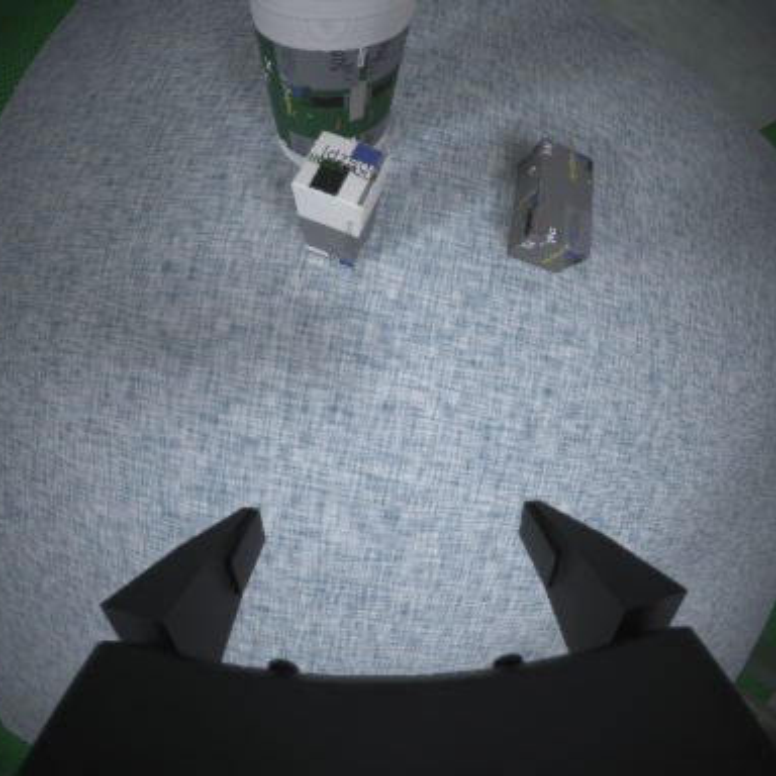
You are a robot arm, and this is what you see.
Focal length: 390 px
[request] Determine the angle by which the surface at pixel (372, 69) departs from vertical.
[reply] 0 degrees
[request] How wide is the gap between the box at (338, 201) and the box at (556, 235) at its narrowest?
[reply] 86mm
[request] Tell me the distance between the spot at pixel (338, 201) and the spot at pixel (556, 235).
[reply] 129mm
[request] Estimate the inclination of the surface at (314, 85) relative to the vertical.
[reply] 0 degrees
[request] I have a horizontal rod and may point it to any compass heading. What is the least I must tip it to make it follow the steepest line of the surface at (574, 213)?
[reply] 0 degrees
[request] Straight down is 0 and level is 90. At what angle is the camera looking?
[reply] 7 degrees
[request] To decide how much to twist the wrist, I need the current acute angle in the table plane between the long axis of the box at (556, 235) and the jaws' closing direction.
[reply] 77 degrees
